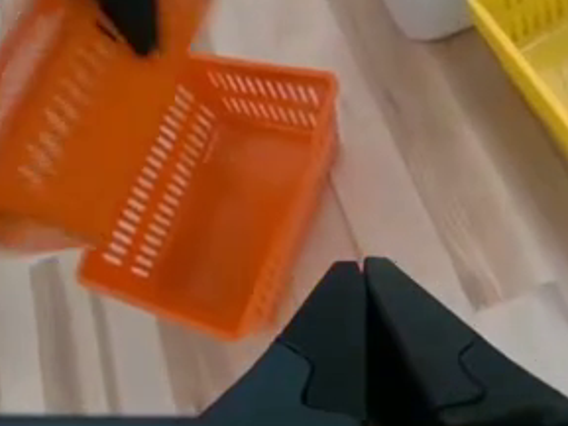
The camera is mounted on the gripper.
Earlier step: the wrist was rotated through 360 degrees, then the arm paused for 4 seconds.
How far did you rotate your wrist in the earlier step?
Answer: 360 degrees
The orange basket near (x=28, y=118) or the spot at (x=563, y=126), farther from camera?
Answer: spot at (x=563, y=126)
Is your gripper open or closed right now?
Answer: Closed, or very nearly so.
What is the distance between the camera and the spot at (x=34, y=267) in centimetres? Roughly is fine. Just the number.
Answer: 46
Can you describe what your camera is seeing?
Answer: Dark gripper fingers are in front of a light wood-patterned surface with an orange slotted basket on it, a blurry orange slotted item at the upper left, and parts of a yellow basket and a white object along the top.
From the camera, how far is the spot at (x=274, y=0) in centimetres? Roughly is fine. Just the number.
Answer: 46
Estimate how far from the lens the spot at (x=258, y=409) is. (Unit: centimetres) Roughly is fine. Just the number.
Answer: 6
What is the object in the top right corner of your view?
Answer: It is a yellow plastic basket with slotted sides, only partly in view.
